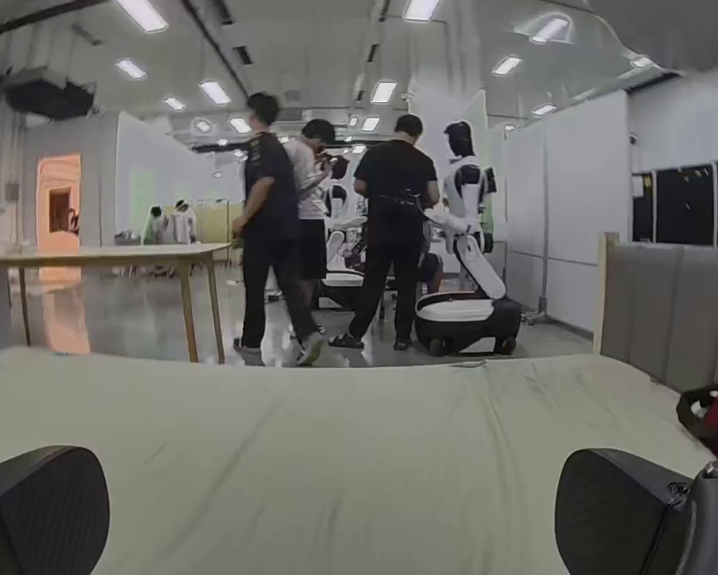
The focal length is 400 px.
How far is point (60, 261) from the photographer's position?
169.7 cm

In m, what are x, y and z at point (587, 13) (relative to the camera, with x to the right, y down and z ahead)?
(4.437, -5.038, 5.583)

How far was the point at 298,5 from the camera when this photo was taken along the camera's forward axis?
5.793m

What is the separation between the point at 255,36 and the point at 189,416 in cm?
801.3

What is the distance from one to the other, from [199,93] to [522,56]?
666.9 cm

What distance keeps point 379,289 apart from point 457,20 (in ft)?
17.063

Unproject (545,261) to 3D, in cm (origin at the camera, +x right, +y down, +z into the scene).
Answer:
(162.6, -21.1, 324.2)

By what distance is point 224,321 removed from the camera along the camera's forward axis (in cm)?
351.7

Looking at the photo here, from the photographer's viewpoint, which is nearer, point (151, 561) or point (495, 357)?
point (151, 561)

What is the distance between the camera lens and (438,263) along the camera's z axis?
11.070 ft

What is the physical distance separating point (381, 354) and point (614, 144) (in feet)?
7.087

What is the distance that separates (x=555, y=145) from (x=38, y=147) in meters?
8.431

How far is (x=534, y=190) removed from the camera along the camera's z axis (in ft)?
10.942

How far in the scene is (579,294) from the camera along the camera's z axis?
9.202ft

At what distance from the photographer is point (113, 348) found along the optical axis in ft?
8.572

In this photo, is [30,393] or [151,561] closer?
[151,561]

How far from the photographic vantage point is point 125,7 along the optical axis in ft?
10.330

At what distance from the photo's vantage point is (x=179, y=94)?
7.118 m

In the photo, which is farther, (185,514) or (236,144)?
(236,144)

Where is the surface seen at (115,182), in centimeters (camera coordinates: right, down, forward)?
(-424.5, -179.7, 594.8)

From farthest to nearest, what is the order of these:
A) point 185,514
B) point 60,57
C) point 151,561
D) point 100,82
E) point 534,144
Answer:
point 100,82 → point 60,57 → point 534,144 → point 185,514 → point 151,561

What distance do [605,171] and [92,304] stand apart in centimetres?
538.8

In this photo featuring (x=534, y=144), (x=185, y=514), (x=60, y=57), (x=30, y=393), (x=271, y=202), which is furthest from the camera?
(x=60, y=57)
